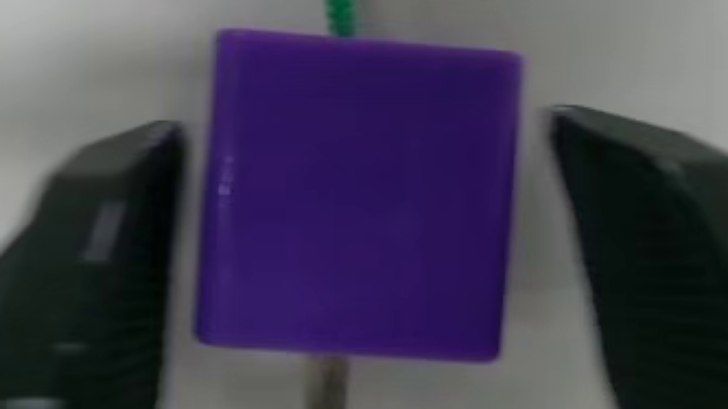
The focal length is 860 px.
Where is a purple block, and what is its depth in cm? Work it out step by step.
Location: (361, 156)
Edge pixels: (346, 353), (370, 41)
Apparent size = √((370 − 346)² + (353 − 41)²) = 313 px
Physical size ≈ 3.0 cm
Depth = focal length × physical size / apparent size = 860 × 3.0 / 313 = 8.2 cm
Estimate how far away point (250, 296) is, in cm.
8.1
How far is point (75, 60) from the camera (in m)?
0.104
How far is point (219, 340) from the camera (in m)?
0.081
